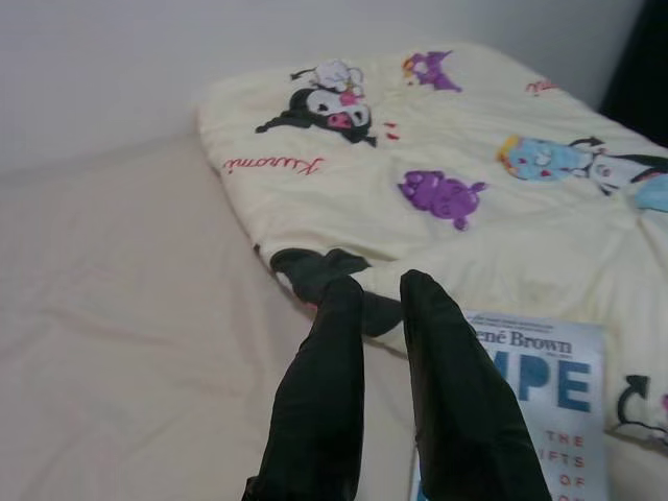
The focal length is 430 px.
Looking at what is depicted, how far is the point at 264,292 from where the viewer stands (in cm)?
51.8

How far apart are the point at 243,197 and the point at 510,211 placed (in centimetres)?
35.1

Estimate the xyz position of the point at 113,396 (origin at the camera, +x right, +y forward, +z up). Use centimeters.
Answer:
(-22.9, 43.5, -14.9)

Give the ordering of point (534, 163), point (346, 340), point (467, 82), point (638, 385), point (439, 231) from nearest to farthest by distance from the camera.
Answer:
point (346, 340), point (638, 385), point (439, 231), point (534, 163), point (467, 82)

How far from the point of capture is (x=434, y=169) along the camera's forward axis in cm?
60.8

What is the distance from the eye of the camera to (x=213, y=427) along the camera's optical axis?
40.9 centimetres

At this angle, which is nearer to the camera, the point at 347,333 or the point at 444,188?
the point at 347,333

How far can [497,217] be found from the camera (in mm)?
532

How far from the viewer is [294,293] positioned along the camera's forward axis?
46.7 cm

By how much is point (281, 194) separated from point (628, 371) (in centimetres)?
42.6

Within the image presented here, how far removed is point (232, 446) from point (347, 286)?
35.8 centimetres

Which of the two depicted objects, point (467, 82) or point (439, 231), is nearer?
point (439, 231)

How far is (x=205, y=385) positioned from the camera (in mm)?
439

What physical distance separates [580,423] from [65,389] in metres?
0.49

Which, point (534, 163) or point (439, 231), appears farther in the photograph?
point (534, 163)

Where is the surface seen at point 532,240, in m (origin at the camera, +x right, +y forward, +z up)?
(0.202, 0.441, 0.010)

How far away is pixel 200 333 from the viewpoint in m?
0.48

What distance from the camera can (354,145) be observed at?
2.176 ft

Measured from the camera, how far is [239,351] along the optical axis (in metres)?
0.47

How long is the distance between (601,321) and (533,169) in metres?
0.29

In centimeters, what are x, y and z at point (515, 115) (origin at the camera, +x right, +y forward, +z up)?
(30.3, 72.6, 23.1)

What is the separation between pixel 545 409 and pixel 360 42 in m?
0.72

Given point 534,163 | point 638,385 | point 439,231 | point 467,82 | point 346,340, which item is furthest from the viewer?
point 467,82
